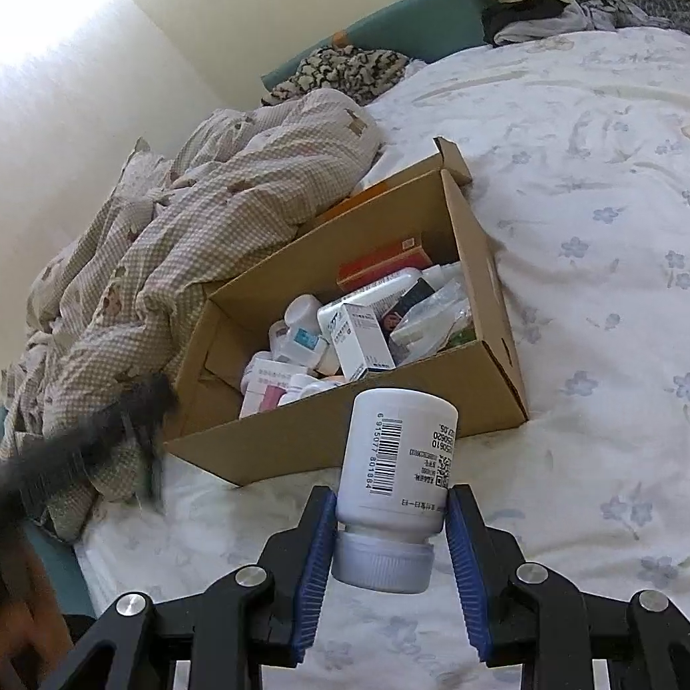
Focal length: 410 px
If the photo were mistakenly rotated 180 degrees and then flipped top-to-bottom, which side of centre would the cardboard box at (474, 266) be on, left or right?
left
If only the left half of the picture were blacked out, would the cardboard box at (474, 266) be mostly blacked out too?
no
